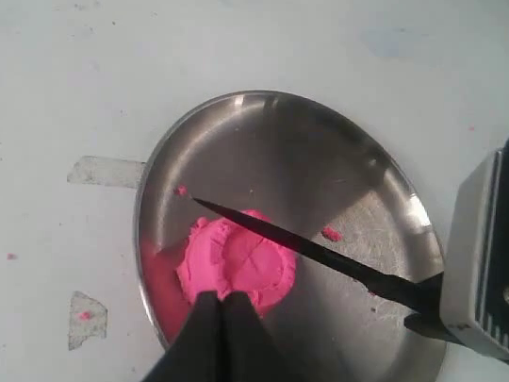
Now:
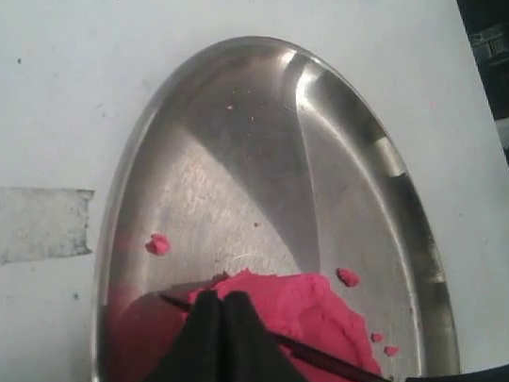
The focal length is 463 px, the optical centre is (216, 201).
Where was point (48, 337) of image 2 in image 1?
[122, 216]
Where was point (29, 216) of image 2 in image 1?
[119, 170]
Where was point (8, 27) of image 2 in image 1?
[118, 99]
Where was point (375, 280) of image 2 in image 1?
[363, 242]
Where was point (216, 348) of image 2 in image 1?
on the gripper
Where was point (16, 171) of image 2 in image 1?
[115, 152]
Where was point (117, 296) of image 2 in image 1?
[153, 204]
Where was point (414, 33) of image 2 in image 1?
[455, 77]
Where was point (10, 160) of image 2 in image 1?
[113, 148]
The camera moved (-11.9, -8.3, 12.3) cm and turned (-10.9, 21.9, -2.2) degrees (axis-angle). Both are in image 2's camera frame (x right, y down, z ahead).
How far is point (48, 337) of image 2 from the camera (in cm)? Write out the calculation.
In image 1: (122, 216)
Lens distortion: small
Without the rotation = (122, 216) rotated by (10.9, -21.9, 2.2) degrees = (-91, 113)
Parallax in y = 113 - 337 = -224 px
Pixels from centre = 113 - 201 = -88 px
Depth = (focal length * move down - pixels from centre * move ahead) / parallax = (463 * (-8.3) - (-88) * 12.3) / (-224) = (-3842.9 - (-1082.4)) / (-224) = -2760.5 / (-224) = 12.3 cm
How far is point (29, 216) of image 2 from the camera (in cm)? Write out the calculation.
In image 1: (119, 170)
Lens distortion: small
Without the rotation = (119, 170) rotated by (10.9, -21.9, 2.2) degrees = (-98, 55)
Parallax in y = 55 - 216 = -161 px
Pixels from centre = 55 - 201 = -146 px
Depth = (focal length * move down - pixels from centre * move ahead) / parallax = (463 * (-8.3) - (-146) * 12.3) / (-161) = (-3842.9 - (-1795.8)) / (-161) = -2047.1 / (-161) = 12.7 cm
